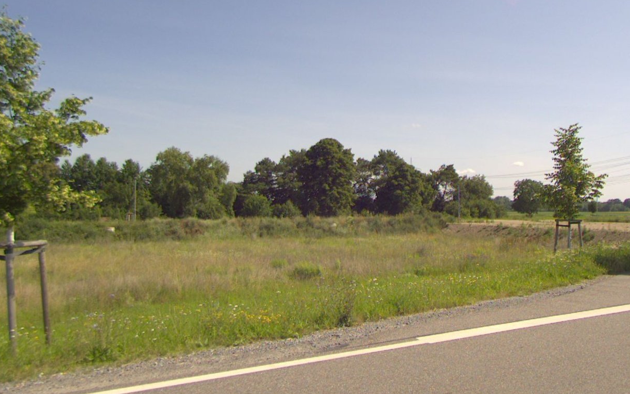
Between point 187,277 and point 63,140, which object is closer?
point 63,140

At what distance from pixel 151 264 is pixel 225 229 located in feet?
73.6

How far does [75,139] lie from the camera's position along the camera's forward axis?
622 centimetres

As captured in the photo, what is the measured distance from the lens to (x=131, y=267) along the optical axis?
2614 cm

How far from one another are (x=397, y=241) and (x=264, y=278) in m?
22.4

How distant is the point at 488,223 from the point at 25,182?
57094mm

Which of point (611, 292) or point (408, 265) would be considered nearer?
point (611, 292)

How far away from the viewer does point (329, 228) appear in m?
56.9

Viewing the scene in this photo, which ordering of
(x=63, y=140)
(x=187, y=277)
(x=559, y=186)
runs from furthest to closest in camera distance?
1. (x=187, y=277)
2. (x=559, y=186)
3. (x=63, y=140)

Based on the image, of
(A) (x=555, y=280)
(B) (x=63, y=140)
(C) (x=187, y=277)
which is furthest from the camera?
(C) (x=187, y=277)

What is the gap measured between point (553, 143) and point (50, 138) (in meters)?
14.3

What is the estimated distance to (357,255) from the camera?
3339cm

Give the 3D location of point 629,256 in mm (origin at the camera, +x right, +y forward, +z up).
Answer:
(7929, 12528, -1442)

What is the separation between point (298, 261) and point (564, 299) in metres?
19.6

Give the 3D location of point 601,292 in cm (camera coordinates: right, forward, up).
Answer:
(445, 775, -143)

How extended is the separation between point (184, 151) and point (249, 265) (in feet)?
164

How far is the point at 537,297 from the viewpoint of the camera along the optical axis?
24.5 ft

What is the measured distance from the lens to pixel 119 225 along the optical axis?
48.7 metres

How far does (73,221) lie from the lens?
46.8 m

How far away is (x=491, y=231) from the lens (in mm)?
49430

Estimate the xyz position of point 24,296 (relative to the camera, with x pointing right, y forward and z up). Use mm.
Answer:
(-10907, 19835, -3587)

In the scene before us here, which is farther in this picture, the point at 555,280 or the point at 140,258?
the point at 140,258

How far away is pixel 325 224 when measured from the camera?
56994 mm
